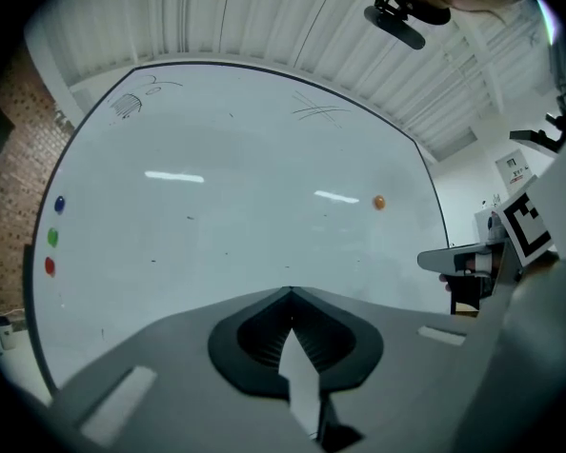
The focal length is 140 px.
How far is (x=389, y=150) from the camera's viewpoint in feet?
1.214

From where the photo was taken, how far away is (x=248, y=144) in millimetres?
220

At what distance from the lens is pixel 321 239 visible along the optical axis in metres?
0.211

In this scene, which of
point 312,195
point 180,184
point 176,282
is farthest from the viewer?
point 312,195

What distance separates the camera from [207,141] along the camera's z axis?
201mm

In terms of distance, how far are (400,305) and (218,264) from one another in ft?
1.137

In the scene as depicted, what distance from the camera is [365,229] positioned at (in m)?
0.242

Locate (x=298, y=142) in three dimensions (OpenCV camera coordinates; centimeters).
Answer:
(2.9, -16.5, 25.4)

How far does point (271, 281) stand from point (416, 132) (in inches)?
146.83

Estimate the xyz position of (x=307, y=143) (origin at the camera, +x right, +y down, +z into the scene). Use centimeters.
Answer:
(4.7, -16.8, 26.0)

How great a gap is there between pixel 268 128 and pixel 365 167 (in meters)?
0.238

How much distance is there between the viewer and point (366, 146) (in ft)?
1.075

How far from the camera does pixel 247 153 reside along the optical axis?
21.5cm

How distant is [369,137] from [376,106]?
2.611 meters

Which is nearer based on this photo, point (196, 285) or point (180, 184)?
point (196, 285)

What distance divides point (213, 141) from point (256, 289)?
23.6 centimetres

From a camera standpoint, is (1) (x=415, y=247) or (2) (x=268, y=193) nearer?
(2) (x=268, y=193)

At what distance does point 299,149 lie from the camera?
24.8cm

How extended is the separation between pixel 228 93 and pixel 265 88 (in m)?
0.107

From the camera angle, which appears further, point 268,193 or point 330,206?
point 330,206

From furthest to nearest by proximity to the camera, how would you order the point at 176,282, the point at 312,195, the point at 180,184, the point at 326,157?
1. the point at 326,157
2. the point at 312,195
3. the point at 180,184
4. the point at 176,282

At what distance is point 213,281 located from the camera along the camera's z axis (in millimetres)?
159

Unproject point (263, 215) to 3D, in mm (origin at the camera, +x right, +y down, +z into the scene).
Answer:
(-27, -15, 196)
